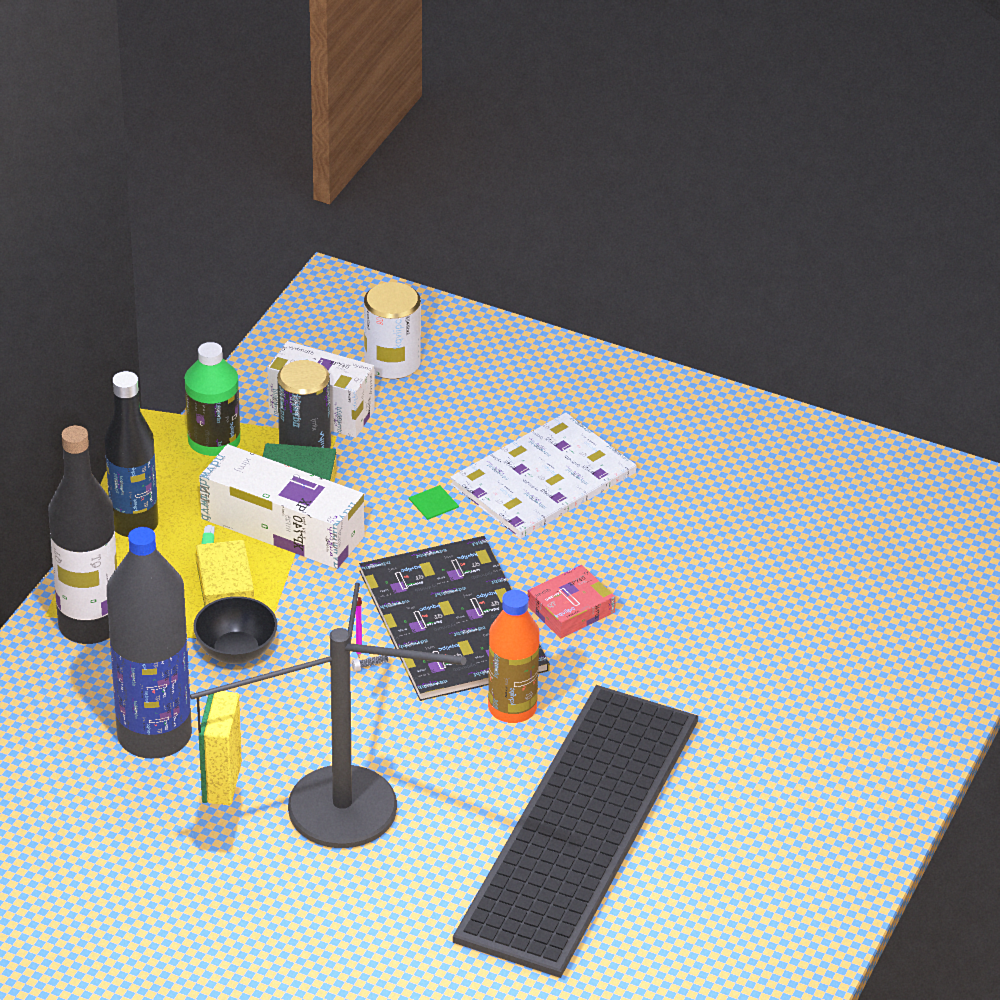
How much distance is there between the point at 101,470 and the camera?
5308 mm

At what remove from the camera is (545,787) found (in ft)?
13.89

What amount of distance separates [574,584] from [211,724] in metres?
0.61

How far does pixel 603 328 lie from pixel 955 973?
146.4 centimetres

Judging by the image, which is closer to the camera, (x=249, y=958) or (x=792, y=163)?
(x=249, y=958)

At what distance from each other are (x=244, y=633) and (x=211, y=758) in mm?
392

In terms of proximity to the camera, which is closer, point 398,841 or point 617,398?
point 398,841

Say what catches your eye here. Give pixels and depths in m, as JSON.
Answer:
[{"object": "bottle", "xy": [81, 544], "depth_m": 4.313}, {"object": "keyboard", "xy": [576, 831], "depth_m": 4.185}]

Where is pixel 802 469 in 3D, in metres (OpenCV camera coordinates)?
(0.386, -0.039, 4.685)

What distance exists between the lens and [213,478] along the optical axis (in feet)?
14.89

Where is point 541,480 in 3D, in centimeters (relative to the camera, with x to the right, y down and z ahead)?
(5.2, -2.5, 464.1)

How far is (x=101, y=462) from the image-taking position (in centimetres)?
529.9

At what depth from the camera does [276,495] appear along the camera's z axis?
451.8 centimetres

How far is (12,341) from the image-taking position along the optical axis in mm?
4919

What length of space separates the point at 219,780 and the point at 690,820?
0.55 meters

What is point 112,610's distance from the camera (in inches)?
163.31

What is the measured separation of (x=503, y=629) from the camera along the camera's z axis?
4.25 metres

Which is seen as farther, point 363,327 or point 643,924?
point 363,327
